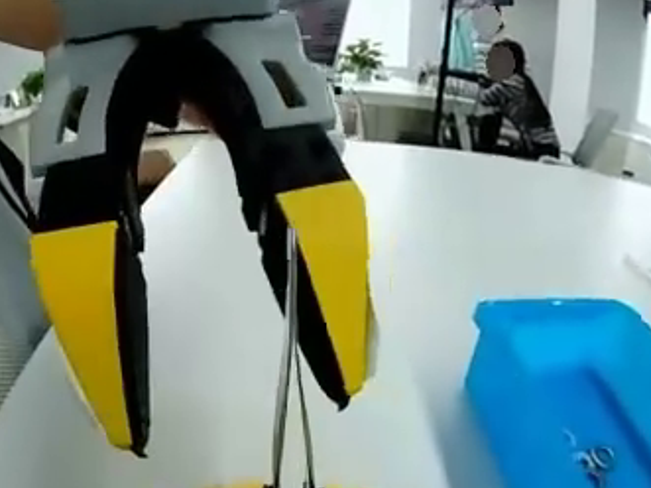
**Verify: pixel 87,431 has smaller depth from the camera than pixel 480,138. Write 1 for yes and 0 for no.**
1

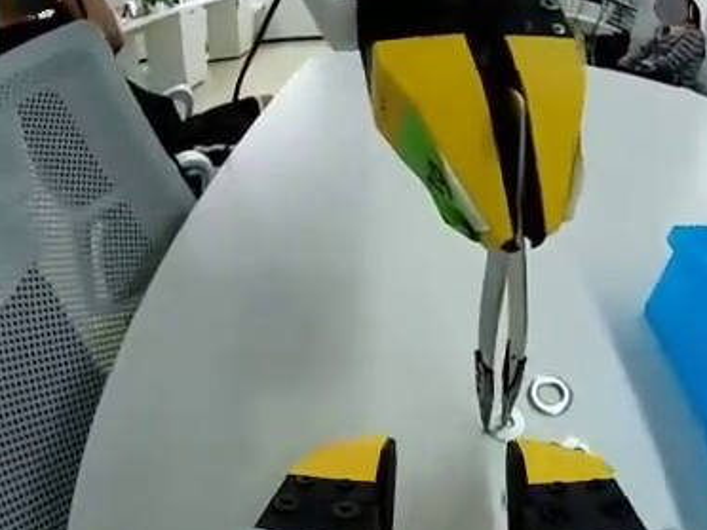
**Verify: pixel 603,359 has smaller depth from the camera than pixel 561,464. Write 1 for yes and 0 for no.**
0

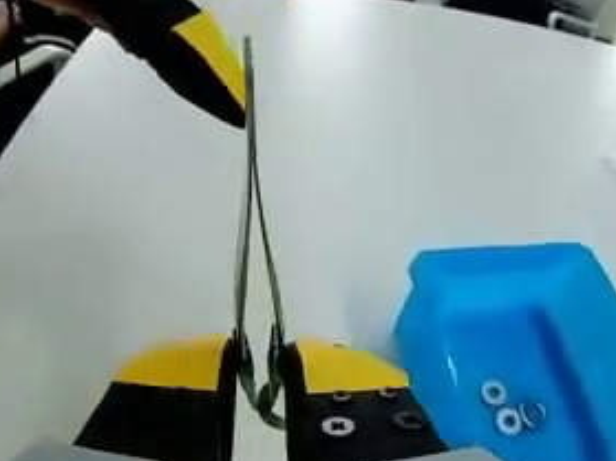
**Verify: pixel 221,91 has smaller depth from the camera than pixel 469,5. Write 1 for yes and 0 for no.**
1

